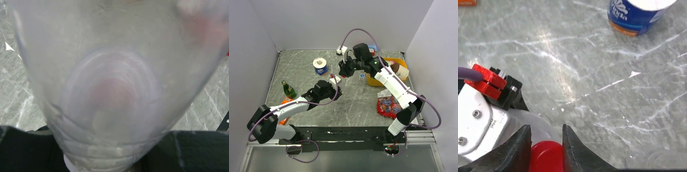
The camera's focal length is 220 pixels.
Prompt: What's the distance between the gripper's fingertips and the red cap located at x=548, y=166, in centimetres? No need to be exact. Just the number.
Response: 2

